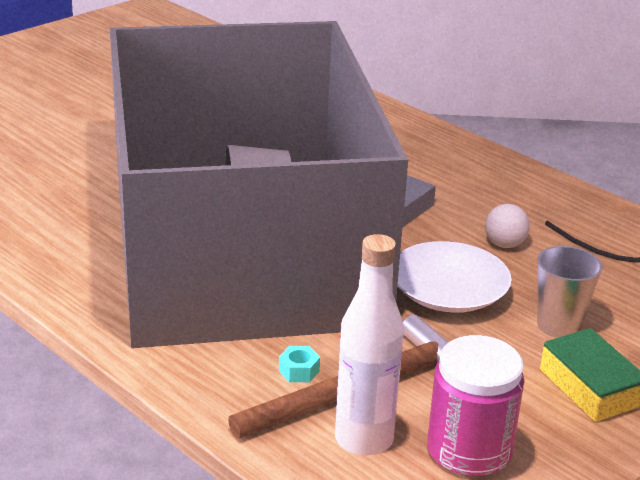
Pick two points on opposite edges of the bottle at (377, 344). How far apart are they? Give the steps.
Real size ≈ 5.8 cm
Edges: (340, 342), (401, 346)
Size in pixels = √((401 − 340)² + (346 − 342)²) = 61 px
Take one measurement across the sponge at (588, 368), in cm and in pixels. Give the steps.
Real size ≈ 10.9 cm
Edges: (556, 338), (631, 409)
Size in pixels = √((631 − 556)² + (409 − 338)²) = 103 px
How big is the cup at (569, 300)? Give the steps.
Real size ≈ 10.1 cm
Edges: (569, 246), (569, 333)
Size in pixels = 333 − 246 = 87 px
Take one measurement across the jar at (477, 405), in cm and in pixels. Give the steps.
Real size ≈ 8.3 cm
Edges: (432, 399), (519, 411)
Size in pixels = √((519 − 432)² + (411 − 399)²) = 88 px
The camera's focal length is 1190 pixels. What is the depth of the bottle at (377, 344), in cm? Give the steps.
Distance from the camera = focal length × real size / size in pixels = 1190 × 5.8 / 61 = 113.1 cm
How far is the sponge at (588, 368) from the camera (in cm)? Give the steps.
Distance from the camera = focal length × real size / size in pixels = 1190 × 10.9 / 103 = 125.9 cm
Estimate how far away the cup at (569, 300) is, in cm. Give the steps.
Distance from the camera = focal length × real size / size in pixels = 1190 × 10.1 / 87 = 138.1 cm
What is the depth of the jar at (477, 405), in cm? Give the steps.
Distance from the camera = focal length × real size / size in pixels = 1190 × 8.3 / 88 = 112.2 cm
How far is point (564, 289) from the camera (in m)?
1.324
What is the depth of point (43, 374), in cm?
267.5
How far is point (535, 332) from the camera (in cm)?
137.6
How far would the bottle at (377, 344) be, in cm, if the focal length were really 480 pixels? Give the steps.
Distance from the camera = focal length × real size / size in pixels = 480 × 5.8 / 61 = 45.6 cm
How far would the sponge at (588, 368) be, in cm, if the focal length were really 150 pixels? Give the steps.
Distance from the camera = focal length × real size / size in pixels = 150 × 10.9 / 103 = 15.9 cm
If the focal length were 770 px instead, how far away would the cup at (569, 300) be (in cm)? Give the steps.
Distance from the camera = focal length × real size / size in pixels = 770 × 10.1 / 87 = 89.4 cm
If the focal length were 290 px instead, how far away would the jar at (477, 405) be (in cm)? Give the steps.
Distance from the camera = focal length × real size / size in pixels = 290 × 8.3 / 88 = 27.4 cm
